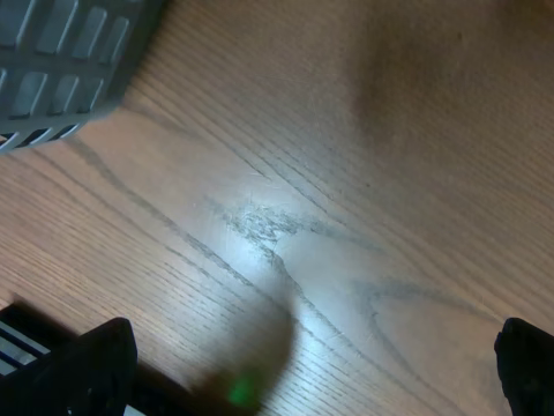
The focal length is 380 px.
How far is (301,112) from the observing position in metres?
0.25

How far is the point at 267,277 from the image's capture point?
279 mm

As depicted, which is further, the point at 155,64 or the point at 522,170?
the point at 155,64

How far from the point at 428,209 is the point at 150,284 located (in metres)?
0.21

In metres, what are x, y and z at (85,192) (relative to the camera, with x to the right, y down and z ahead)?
(-0.142, -0.012, 0.293)

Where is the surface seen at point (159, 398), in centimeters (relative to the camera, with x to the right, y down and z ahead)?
(-9.5, 15.6, 31.5)

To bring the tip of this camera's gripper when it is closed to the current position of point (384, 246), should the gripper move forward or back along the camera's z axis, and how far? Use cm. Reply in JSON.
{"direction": "forward", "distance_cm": 16.1}

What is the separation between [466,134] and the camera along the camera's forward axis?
0.753 feet

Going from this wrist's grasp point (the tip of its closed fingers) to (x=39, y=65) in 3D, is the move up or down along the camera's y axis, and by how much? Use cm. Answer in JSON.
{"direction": "up", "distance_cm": 9.6}

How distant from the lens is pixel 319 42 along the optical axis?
0.24m

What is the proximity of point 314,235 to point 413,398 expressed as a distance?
149mm

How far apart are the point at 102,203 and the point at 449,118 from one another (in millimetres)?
254

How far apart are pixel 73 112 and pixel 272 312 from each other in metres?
0.18

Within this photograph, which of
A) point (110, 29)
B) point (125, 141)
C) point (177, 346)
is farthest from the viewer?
point (177, 346)

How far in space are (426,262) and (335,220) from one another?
0.07 meters

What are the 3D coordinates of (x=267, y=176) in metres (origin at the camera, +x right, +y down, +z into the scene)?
(-0.006, -0.022, 0.262)

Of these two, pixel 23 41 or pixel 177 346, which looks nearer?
pixel 23 41

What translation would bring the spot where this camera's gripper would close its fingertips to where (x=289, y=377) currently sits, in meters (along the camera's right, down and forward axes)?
(0.002, 0.099, 0.199)

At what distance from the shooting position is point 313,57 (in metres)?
0.24

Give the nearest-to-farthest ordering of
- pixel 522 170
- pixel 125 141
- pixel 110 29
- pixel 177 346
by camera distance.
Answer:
pixel 110 29 → pixel 522 170 → pixel 125 141 → pixel 177 346

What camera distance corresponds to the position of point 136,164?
28.0 cm

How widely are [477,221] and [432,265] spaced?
42 millimetres

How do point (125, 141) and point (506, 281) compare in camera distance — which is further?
point (125, 141)

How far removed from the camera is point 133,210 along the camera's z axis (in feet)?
0.95

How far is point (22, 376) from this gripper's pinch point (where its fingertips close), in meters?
0.06

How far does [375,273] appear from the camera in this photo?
261 mm

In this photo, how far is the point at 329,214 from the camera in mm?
259
